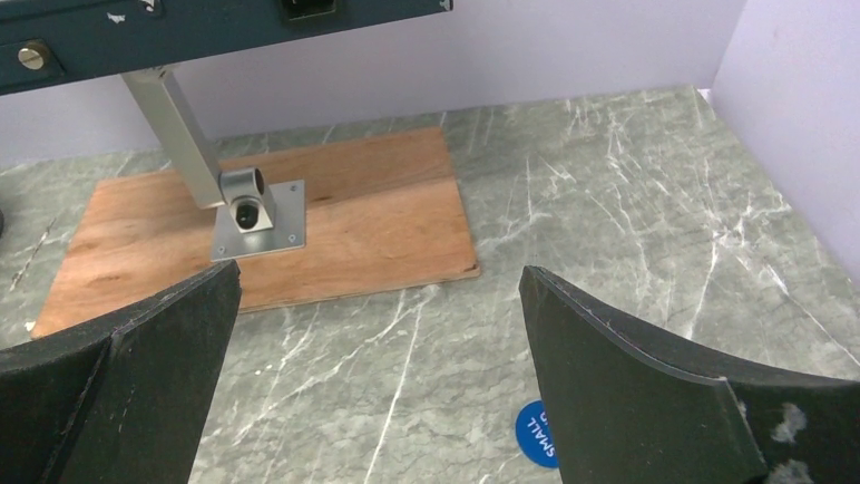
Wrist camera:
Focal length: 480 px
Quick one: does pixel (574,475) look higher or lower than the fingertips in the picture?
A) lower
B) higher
A
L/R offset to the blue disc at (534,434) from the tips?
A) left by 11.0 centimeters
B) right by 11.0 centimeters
B
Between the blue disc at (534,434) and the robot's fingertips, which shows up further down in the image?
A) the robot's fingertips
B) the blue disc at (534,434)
B
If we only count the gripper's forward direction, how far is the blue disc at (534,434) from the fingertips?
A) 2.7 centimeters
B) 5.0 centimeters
A
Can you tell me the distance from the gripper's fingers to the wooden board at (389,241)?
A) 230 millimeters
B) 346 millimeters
B
